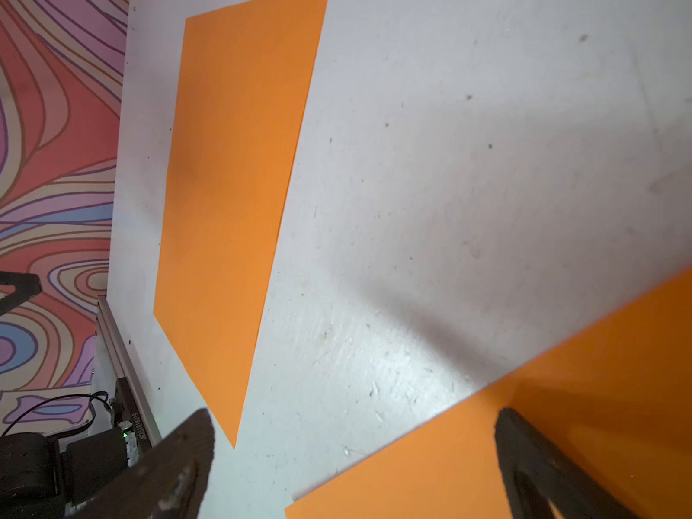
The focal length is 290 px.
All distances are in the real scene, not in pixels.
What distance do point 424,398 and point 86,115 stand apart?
2.096 ft

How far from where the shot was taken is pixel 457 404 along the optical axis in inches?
4.41

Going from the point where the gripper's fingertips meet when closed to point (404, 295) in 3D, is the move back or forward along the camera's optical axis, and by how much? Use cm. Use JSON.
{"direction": "forward", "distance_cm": 3.3}

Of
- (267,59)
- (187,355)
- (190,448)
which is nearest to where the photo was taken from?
(190,448)

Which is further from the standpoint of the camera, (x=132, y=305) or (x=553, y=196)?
(x=132, y=305)

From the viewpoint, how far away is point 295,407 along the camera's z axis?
180 mm

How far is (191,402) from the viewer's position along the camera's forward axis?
0.942 ft

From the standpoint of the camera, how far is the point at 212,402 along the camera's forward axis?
0.842 ft

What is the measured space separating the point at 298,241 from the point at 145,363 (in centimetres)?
33.5

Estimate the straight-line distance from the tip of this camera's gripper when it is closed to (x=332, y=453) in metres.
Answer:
0.081

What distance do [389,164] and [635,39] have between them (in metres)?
0.084

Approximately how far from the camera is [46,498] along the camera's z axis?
0.307 metres

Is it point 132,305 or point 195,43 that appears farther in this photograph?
point 132,305

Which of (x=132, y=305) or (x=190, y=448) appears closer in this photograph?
(x=190, y=448)

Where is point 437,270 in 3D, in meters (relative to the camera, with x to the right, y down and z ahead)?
(0.038, 0.004, 0.117)

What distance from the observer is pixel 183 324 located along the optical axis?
0.978 ft

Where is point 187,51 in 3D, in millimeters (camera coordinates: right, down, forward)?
(-155, -190, 291)

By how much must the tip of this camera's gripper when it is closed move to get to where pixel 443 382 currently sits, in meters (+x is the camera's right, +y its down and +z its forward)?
(0.035, -0.004, 0.021)

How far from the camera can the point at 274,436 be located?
19.5 cm

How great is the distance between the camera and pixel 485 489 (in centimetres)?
10.5

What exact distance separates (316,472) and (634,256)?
6.90 inches

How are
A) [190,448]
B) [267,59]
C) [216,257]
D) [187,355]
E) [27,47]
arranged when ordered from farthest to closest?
[27,47] > [187,355] > [216,257] > [267,59] > [190,448]

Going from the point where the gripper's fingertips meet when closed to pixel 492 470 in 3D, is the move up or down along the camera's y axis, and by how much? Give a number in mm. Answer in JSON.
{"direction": "down", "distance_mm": 21}

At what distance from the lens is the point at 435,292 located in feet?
0.387

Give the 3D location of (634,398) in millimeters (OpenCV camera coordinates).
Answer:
(82, 37, 78)

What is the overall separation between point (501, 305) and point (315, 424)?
123mm
